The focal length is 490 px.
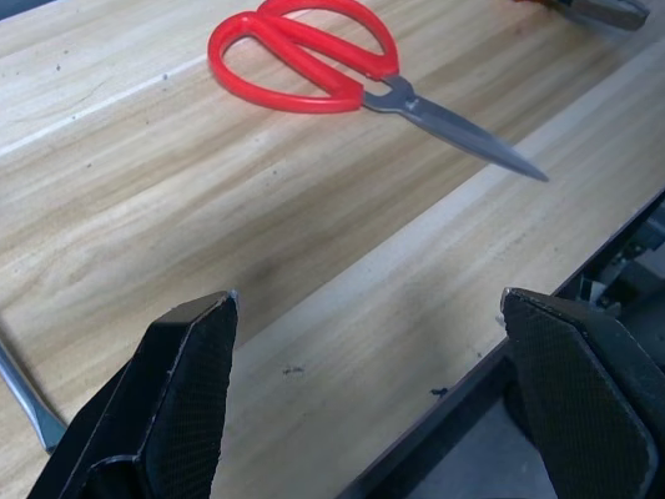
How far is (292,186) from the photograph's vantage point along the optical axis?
0.200 metres

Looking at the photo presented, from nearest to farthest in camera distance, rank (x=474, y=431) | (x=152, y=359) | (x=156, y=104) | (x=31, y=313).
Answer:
(x=152, y=359) → (x=31, y=313) → (x=156, y=104) → (x=474, y=431)

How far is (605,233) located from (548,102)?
0.075 metres

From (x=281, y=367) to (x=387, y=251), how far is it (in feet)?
0.192

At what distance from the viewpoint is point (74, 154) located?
0.689 feet

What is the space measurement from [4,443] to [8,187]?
10.9cm

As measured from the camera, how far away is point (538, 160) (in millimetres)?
210

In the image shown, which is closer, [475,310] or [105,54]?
[475,310]

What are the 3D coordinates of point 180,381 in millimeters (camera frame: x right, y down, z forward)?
(-22, 19, 70)

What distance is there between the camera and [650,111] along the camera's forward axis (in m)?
0.228

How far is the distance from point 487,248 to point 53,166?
0.181 metres

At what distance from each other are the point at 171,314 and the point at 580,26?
10.83 inches

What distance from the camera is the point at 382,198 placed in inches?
7.74

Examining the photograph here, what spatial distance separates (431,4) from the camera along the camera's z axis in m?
0.279

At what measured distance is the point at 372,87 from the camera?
233mm

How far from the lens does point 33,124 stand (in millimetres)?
221

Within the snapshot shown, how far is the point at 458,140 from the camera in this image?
212mm

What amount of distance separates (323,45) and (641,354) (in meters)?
0.211

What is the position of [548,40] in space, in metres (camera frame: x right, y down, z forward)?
(0.113, -0.109, 0.259)

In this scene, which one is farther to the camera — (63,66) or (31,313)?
(63,66)

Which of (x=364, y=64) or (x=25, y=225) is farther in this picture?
(x=364, y=64)

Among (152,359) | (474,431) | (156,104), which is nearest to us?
(152,359)

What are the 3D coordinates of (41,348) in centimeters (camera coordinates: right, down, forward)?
(-9.6, 3.3, 15.8)
